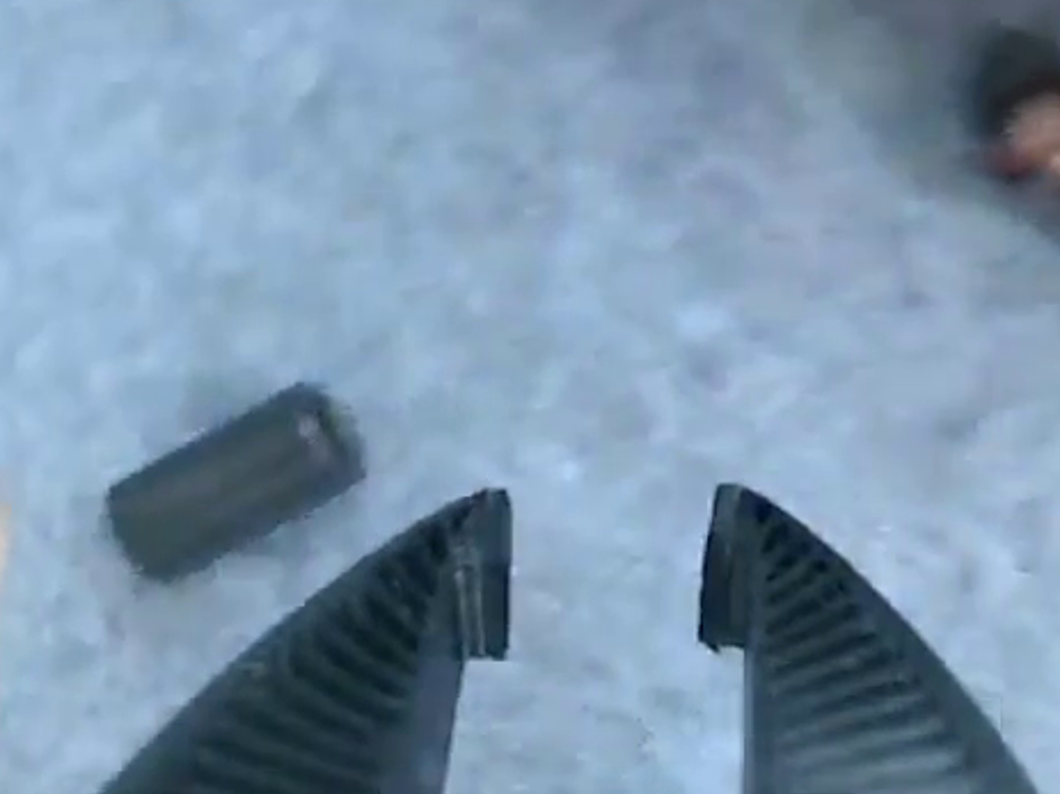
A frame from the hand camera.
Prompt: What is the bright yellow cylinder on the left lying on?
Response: The cylinder on the left is actually dark greyish, not bright yellow, and it lies on a pale bluish surface.

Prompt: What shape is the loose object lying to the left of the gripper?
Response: It is roughly cylindrical.

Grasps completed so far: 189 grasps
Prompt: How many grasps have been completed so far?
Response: So far, 189 grasps have been completed.

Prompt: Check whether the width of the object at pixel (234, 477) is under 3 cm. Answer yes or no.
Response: Yes

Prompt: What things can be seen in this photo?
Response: A dark cylindrical object, two ribbed gripper fingers, a pale mottled surface and a blurry dark and pinkish thing in the top right corner are in view.

